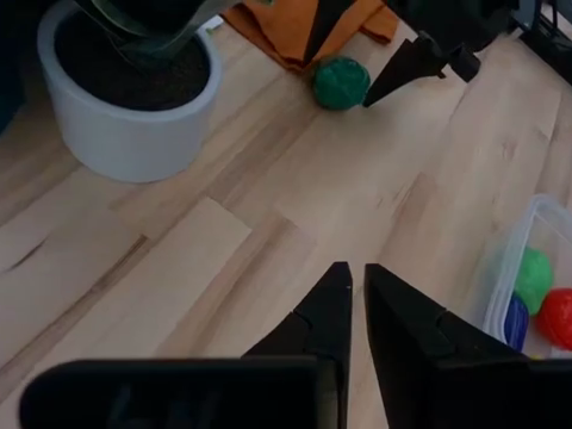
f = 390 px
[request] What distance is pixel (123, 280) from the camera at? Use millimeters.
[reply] 247 millimeters
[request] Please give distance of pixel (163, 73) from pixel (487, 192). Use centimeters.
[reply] 33.5 centimeters
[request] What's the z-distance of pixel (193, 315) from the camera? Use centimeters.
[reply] 25.3 centimeters
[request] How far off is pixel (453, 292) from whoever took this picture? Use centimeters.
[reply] 32.6 centimeters
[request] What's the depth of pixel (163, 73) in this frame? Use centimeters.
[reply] 23.0 centimeters
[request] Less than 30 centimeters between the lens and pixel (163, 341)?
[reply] yes
